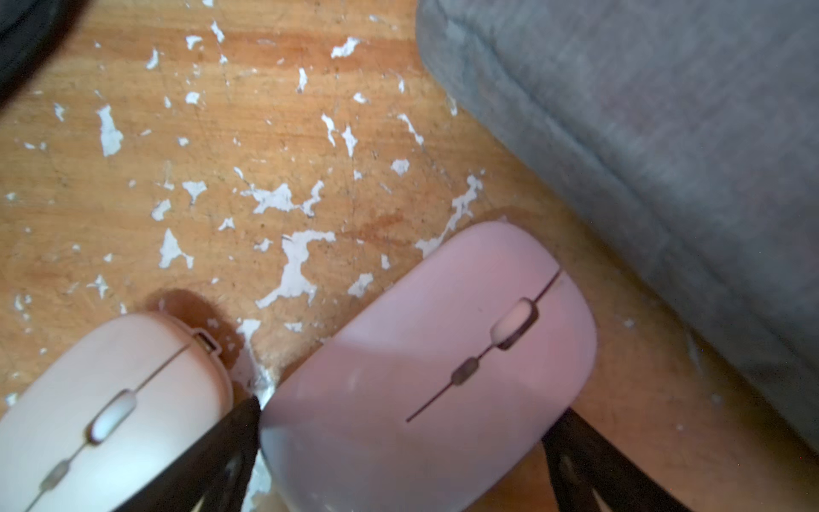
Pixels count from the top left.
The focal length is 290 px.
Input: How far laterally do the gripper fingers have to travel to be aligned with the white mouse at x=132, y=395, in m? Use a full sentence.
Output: Seen from the wrist camera, the white mouse at x=132, y=395 is offset from the fingertips by 0.083m to the left.
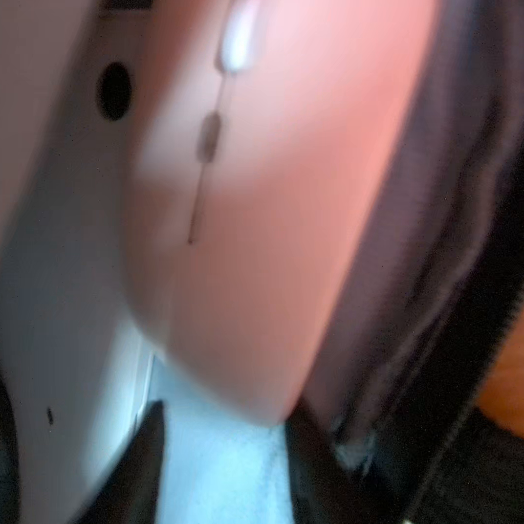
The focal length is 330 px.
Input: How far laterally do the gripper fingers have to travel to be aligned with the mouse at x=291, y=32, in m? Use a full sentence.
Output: Seen from the wrist camera, the mouse at x=291, y=32 is offset from the fingertips by 0.012m to the right.
